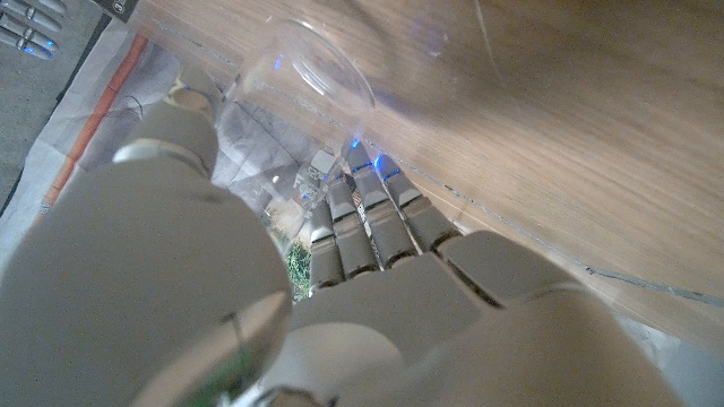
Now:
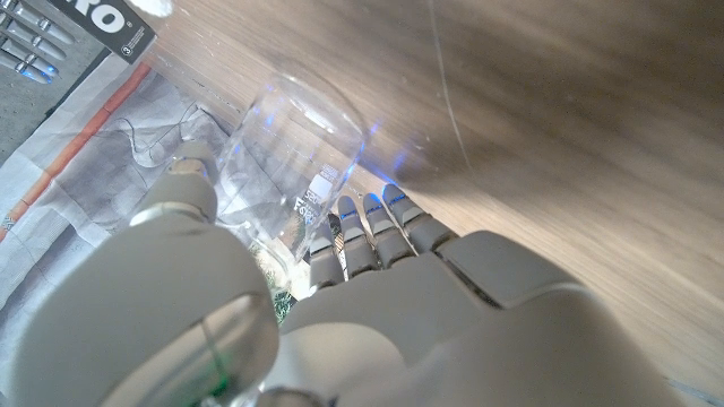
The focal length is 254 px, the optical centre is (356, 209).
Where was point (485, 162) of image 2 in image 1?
[521, 61]
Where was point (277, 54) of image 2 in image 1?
out of view
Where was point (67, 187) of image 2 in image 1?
[89, 169]
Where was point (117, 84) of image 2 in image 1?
[117, 60]
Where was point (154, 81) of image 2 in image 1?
[153, 53]
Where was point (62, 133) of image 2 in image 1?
[76, 117]
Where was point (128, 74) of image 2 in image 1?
[126, 47]
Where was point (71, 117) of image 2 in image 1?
[81, 99]
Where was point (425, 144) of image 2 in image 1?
[449, 55]
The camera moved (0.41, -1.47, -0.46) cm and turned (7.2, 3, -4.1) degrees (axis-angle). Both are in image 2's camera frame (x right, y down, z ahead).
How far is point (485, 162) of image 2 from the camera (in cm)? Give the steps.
Match in image 1: (521, 61)
Lens distortion: small, but non-square pixels can throw off triangulation
Depth ≈ 10.2 cm
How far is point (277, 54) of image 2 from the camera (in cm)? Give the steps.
Match in image 1: out of view, so can't triangulate
Depth ≈ 13.4 cm
